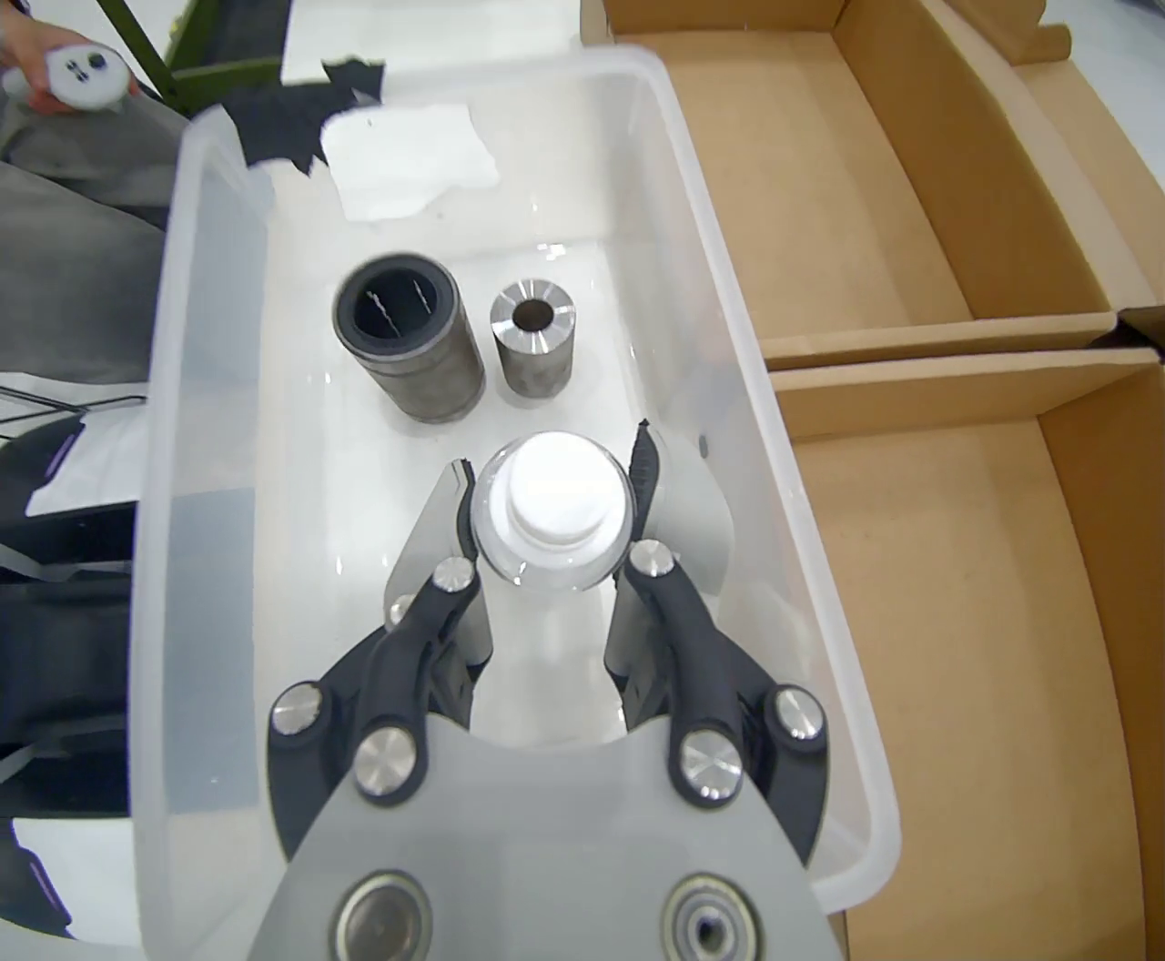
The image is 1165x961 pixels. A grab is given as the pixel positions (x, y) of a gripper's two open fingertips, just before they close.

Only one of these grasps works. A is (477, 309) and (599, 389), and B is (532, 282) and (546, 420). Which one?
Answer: B

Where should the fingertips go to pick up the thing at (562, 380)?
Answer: [[563, 408], [577, 301]]

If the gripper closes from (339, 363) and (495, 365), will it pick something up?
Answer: Yes

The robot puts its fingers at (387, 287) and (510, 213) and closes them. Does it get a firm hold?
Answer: No

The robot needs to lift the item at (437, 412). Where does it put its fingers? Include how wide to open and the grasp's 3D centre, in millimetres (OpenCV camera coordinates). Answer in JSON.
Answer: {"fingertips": [[347, 382], [486, 305]], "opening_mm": 73, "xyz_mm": [-70, -55, 200]}

